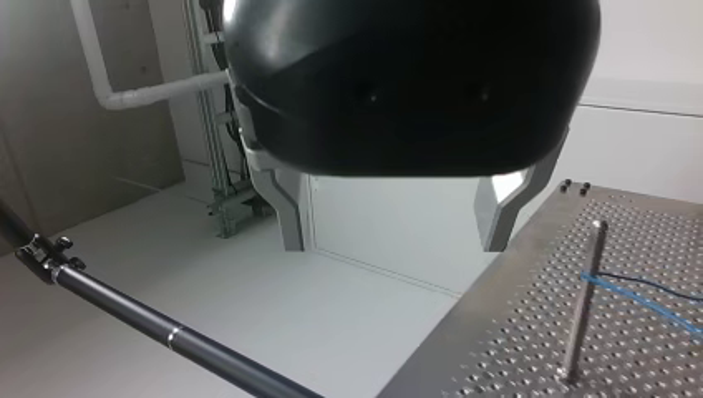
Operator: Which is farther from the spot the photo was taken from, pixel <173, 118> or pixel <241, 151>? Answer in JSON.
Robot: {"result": "pixel <173, 118>"}
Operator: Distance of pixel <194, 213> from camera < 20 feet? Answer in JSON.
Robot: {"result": true}
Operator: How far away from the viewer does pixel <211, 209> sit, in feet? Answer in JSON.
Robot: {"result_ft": 6.8}
